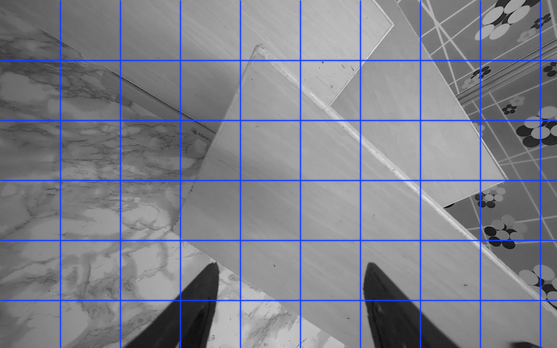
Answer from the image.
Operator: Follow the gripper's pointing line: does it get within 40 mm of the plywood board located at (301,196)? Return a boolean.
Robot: true
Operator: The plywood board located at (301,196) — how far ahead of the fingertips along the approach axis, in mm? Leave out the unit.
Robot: 96
